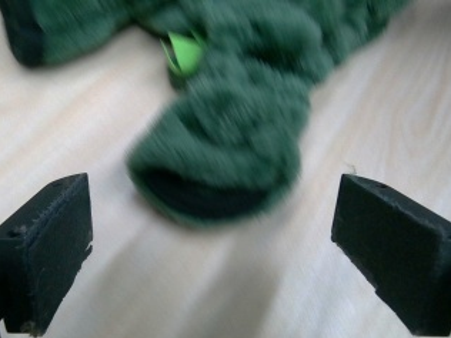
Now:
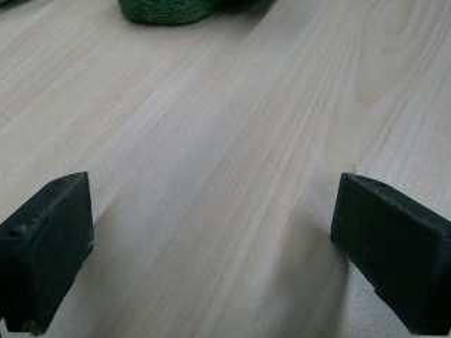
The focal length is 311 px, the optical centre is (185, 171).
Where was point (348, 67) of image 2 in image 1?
[377, 166]
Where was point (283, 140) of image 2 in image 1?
[314, 239]
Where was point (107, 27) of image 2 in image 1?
[152, 99]
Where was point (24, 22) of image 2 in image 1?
[73, 84]
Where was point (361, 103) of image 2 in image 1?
hidden
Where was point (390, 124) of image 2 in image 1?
hidden
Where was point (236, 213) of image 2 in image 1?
[269, 312]
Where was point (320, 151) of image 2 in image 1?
hidden
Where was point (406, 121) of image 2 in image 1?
hidden
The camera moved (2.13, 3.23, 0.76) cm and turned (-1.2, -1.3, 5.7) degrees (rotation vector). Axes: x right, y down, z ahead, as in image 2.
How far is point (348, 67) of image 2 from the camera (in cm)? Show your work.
Match in image 1: (377, 166)
Lens distortion: small
Corrected for the turn = (377, 166) rotated by (1.2, 1.3, -5.7) degrees = (385, 140)
Disparity in y = 140 − 67 = 73 px
Pixels from centre = 140 − 171 = -31 px
Depth = (focal length × move down − pixels from centre × move ahead) ÷ disparity = (311 × 3.23 − (-31) × 0.76) ÷ 73 = (1004.53 − (-23.56)) ÷ 73 = 1028.09 ÷ 73 = 14.1 cm
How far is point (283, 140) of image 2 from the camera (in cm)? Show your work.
Match in image 1: (314, 239)
Lens distortion: small
Corrected for the turn = (314, 239) rotated by (1.2, 1.3, -5.7) degrees = (328, 219)
Disparity in y = 219 − 140 = 79 px
Pixels from centre = 219 − 171 = 48 px
Depth = (focal length × move down − pixels from centre × move ahead) ÷ disparity = (311 × 3.23 − 48 × 0.76) ÷ 79 = (1004.53 − 36.48) ÷ 79 = 968.05 ÷ 79 = 12.3 cm
